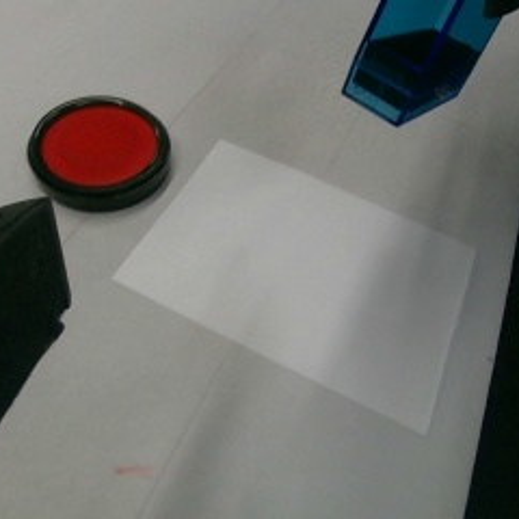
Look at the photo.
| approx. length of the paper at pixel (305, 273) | 14.7 cm. |
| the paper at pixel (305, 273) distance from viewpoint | 22.4 cm. |
